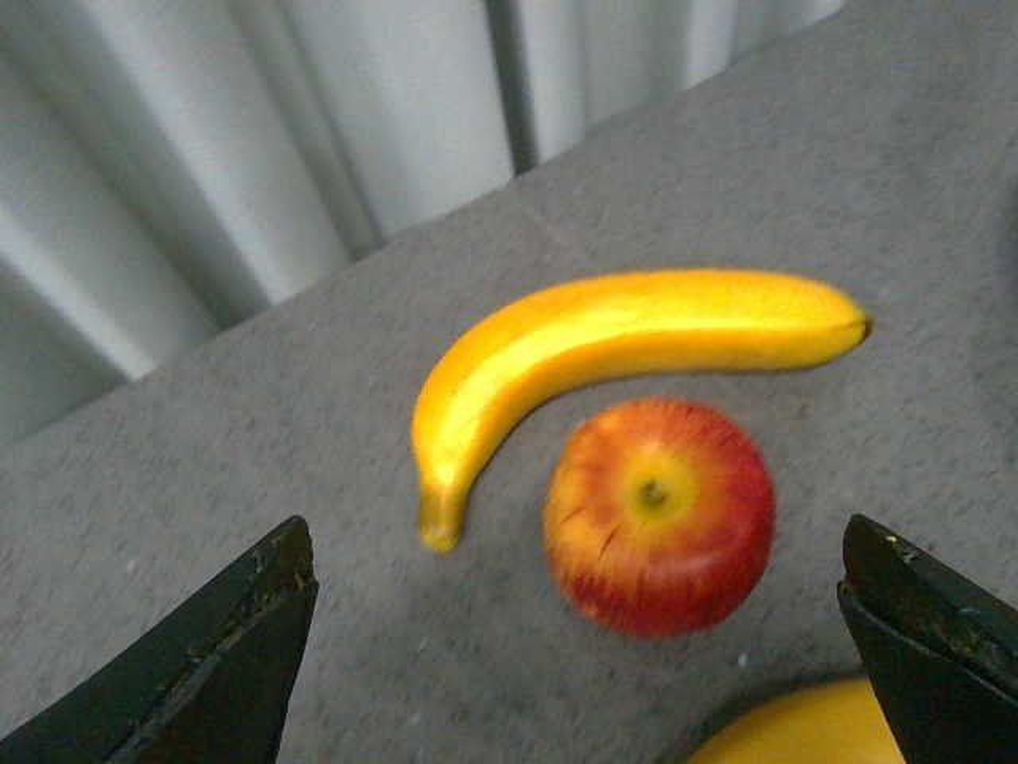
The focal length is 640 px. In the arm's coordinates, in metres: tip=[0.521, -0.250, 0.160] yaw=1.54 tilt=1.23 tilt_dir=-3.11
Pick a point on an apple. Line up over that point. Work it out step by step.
Apple: pixel (659, 508)
Going straight down, the gripper lands at: (596, 721)
Offset right in the picture: about 0.023 m
Offset up in the picture: about 0.039 m
Picture right, in the arm's axes = (cos(yaw), sin(yaw)) = (cos(1.54), sin(1.54)) = (0.031, 1.000)
Picture up, in the arm's axes = (-sin(yaw), cos(yaw)) = (-1.000, 0.031)
Move = offset right * picture right + offset up * picture up = 0.023 * (0.031, 1.000) + 0.039 * (-1.000, 0.031) = (-0.038, 0.024) m
New position = tip + move = (0.521, -0.250) + (-0.038, 0.024) = (0.483, -0.226) m
Distance to move = sqrt((-0.038)^2 + 0.024^2) = 0.045 m
Lined up before the move (within 0.02 m)? 0.045 >= 0.02, so no
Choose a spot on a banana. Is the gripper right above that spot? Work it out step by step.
Banana: pixel (570, 335)
Going straight down, the gripper lands at: (596, 721)
Offset right in the picture: about 0.002 m
Offset up in the picture: about 0.128 m
Picture right, in the arm's axes = (cos(yaw), sin(yaw)) = (cos(1.54), sin(1.54)) = (0.031, 1.000)
Picture up, in the arm's axes = (-sin(yaw), cos(yaw)) = (-1.000, 0.031)
Move = offset right * picture right + offset up * picture up = 0.002 * (0.031, 1.000) + 0.128 * (-1.000, 0.031) = (-0.128, 0.006) m
New position = tip + move = (0.521, -0.250) + (-0.128, 0.006) = (0.393, -0.244) m
Distance to move = sqrt((-0.128)^2 + 0.006^2) = 0.128 m
Lined up (within 0.02 m)? 0.128 >= 0.02, so no
